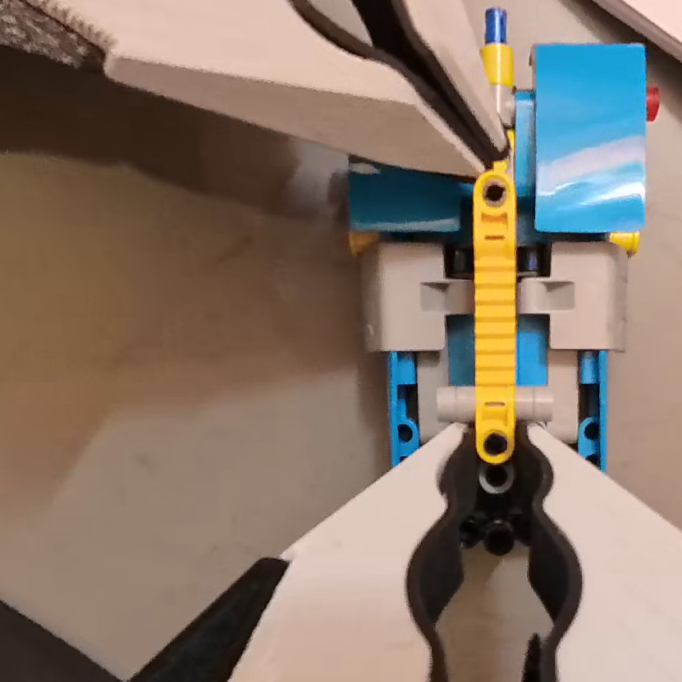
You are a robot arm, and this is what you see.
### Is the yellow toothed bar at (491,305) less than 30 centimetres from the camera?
Yes.

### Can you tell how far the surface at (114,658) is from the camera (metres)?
0.221 metres.

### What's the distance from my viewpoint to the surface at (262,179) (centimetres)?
21.7 centimetres.

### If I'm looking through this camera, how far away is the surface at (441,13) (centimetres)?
12.4 centimetres.

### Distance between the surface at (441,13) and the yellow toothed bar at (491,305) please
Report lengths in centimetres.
4.9 centimetres.

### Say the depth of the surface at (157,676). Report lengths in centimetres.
7.7 centimetres.

